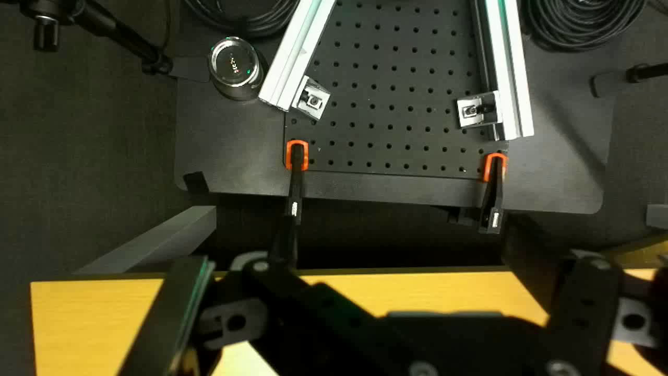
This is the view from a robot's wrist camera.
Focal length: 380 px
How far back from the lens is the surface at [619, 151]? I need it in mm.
Its depth is about 1369mm.
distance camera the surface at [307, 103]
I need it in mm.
It's roughly 486mm from the lens.
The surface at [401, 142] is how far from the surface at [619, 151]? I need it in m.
About 1.27m apart.
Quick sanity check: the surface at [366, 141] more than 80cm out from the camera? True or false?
false
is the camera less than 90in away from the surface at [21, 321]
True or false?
true
